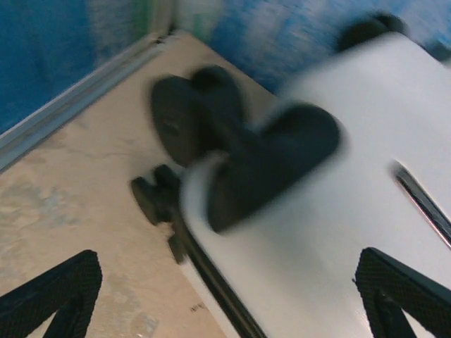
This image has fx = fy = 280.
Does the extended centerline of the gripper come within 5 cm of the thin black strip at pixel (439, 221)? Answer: no
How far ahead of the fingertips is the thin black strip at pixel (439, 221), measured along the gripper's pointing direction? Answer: The thin black strip at pixel (439, 221): 5.3 cm.
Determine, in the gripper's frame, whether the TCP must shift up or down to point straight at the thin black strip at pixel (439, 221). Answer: Shift down.
